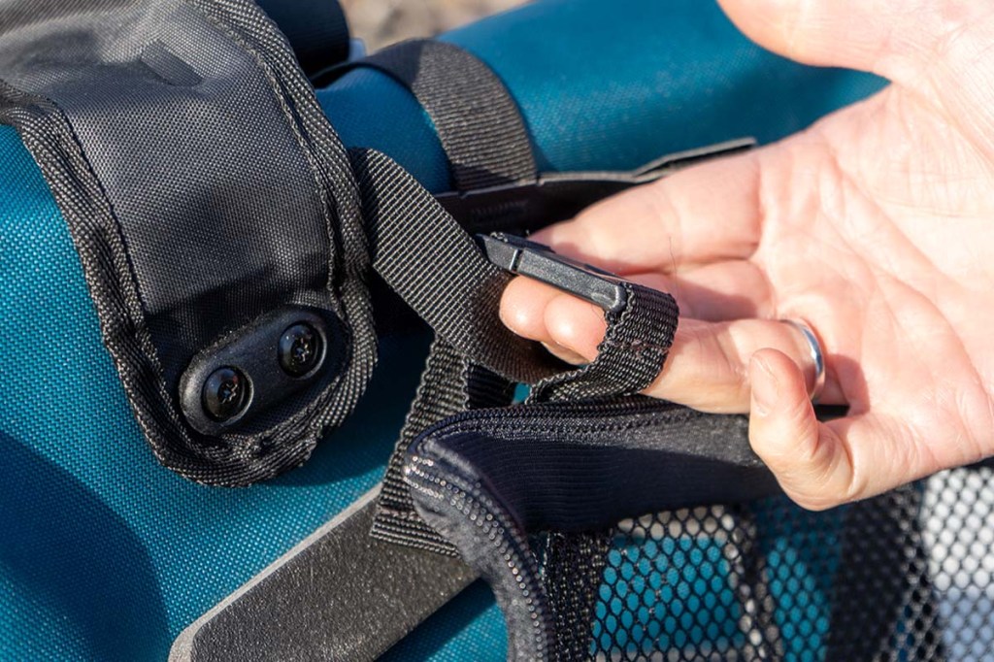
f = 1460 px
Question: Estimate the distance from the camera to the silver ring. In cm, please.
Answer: That's 31.7 cm.

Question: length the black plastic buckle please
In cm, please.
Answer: I'd guess 3.2 cm.

